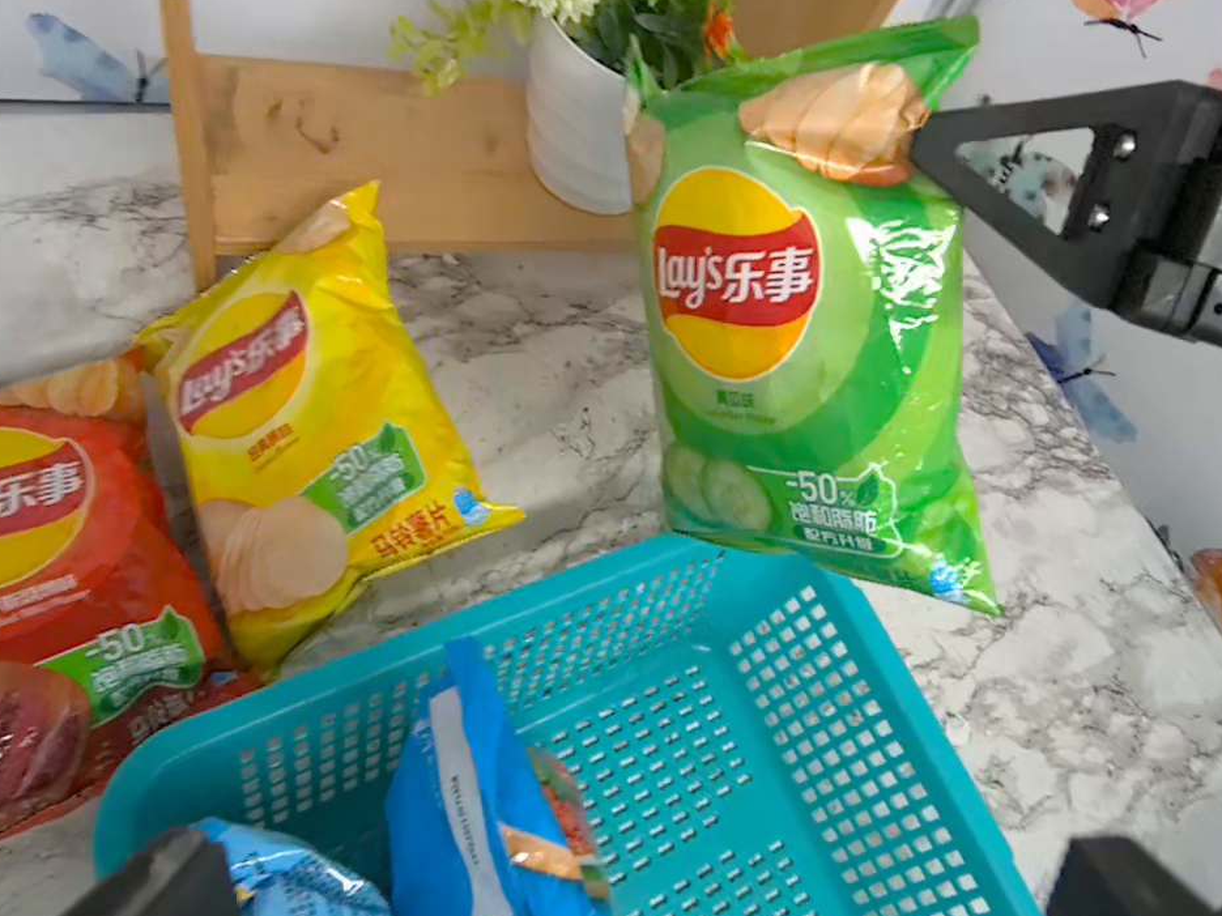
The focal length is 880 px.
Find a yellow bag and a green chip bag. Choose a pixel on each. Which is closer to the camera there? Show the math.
Yellow bag: pixel (328, 467), depth ~ 40.9 cm
Green chip bag: pixel (799, 243), depth ~ 29.4 cm
Comparison: 29.4 < 40.9
Closer to the camera: green chip bag
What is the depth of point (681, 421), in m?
0.345
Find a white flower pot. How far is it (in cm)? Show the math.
Pixel: (571, 90)
Edges: (578, 49), (578, 208)
Apparent size = 208 - 49 = 159 px
True size ~ 10.1 cm
Distance from the camera = focal length * true size / apparent size = 880 * 10.1 / 159 = 55.9 cm
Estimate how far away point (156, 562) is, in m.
0.397
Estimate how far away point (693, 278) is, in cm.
31.4
